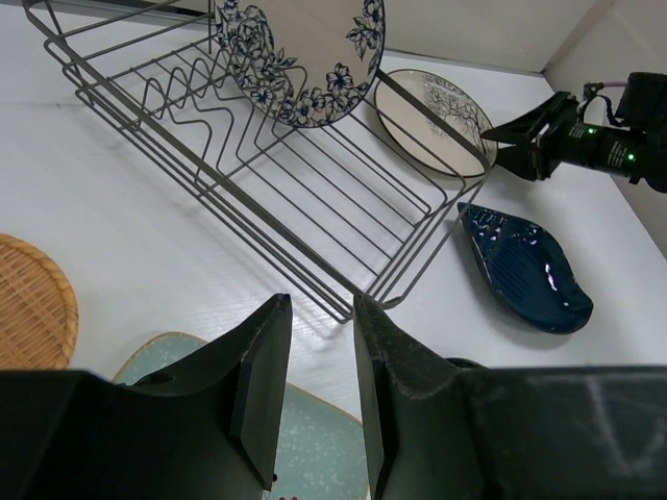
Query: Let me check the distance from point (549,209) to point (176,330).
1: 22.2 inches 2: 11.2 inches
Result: 1
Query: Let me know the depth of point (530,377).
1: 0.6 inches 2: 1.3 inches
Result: 2
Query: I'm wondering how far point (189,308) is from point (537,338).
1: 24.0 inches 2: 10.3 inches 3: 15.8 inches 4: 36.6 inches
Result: 3
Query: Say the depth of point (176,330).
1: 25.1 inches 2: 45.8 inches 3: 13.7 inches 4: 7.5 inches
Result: 3
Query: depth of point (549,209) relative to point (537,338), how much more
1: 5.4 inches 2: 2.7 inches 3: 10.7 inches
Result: 1
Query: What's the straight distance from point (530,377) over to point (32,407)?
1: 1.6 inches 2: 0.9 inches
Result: 1
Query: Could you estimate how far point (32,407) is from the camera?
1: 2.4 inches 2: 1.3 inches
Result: 2
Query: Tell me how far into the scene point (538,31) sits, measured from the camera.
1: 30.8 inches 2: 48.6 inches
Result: 1
